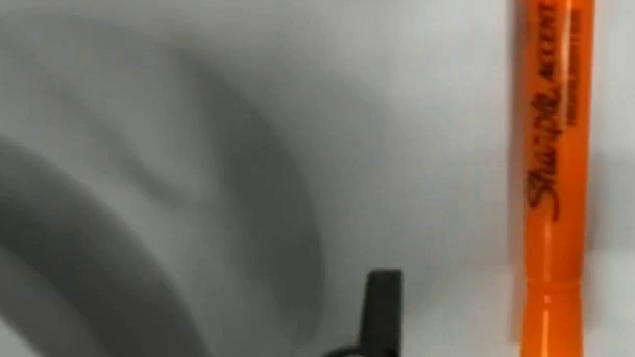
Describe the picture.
An orange Sharpie highlighter lies on a pale surface at the right, with blurry grey curved shapes at the left and a small dark object at the bottom.
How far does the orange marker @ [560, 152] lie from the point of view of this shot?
7.6 inches
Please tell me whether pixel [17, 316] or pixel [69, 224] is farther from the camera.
Pixel [69, 224]
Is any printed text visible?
Yes, in dark letters.
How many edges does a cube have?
Twelve edges.
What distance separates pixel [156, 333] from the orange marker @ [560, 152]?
4.9 inches
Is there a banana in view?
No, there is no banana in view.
